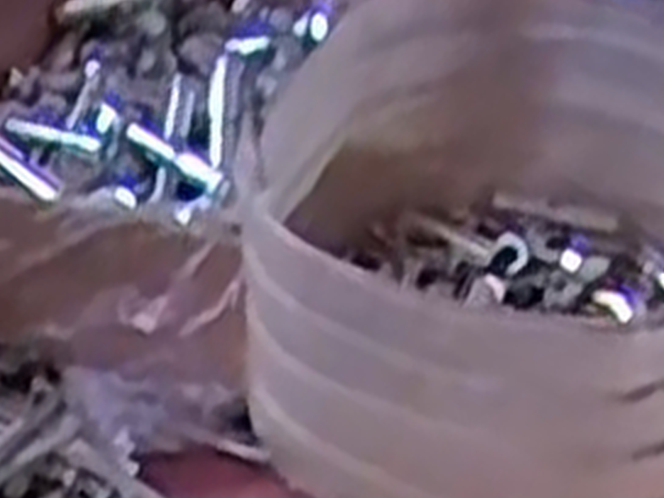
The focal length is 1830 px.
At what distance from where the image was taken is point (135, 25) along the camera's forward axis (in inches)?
26.37

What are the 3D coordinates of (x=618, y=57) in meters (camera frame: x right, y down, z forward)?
(0.089, -0.060, 0.591)

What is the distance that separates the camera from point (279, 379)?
0.550 metres

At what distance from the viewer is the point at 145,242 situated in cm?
57.6

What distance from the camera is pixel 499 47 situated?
61.1 cm

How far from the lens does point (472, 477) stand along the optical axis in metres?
0.523

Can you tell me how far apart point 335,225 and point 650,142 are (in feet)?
0.355

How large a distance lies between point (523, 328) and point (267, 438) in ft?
0.409

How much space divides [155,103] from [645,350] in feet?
0.754

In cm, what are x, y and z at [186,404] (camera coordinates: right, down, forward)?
(-4.7, 5.0, 58.8)

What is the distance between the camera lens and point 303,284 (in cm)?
51.0

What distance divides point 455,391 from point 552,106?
0.149m

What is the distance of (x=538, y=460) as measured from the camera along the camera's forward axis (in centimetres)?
51.0

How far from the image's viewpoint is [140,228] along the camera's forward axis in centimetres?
57.2

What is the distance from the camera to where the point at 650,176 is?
0.618m

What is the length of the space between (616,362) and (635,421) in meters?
0.026

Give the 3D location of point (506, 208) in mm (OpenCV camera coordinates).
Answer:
(59, -14, 644)
